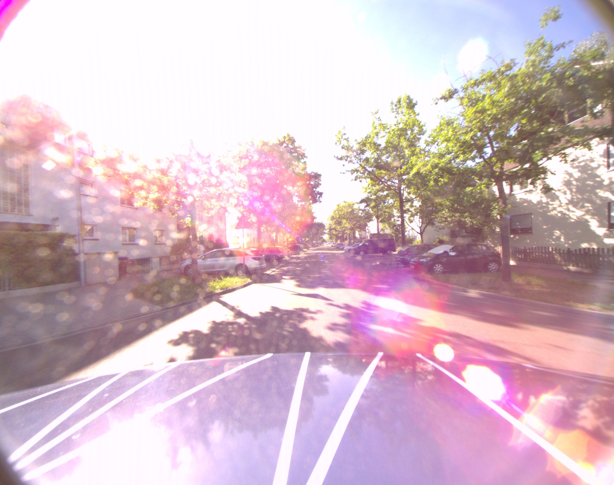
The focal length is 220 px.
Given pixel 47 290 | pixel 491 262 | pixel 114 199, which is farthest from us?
pixel 114 199

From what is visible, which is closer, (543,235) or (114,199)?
(543,235)

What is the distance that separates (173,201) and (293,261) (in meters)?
13.0

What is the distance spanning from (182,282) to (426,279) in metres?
10.8

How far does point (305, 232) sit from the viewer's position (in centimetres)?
6243

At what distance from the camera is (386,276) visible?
35.6 ft

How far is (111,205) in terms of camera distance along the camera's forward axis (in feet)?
49.1

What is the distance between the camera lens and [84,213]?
13.2m

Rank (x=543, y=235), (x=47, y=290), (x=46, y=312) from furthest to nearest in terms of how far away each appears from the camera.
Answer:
1. (x=543, y=235)
2. (x=47, y=290)
3. (x=46, y=312)

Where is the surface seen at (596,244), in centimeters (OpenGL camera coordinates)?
(1417, 1, -1060)

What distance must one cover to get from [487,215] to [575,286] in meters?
9.11

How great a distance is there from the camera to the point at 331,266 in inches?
591

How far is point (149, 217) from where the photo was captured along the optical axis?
1833 cm

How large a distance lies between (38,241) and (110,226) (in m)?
8.91

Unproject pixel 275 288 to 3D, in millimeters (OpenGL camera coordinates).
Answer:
(-1270, -1702, -8428)

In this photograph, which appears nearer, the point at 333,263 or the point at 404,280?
the point at 404,280

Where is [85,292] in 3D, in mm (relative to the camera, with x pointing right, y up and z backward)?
(-8194, -1756, -7930)

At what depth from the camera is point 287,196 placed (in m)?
24.1

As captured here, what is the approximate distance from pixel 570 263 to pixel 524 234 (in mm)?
6153

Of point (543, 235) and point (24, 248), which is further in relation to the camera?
point (543, 235)

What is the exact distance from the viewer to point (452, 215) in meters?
15.9

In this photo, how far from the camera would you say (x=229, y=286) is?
8.59 m

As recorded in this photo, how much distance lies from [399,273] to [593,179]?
1031 centimetres
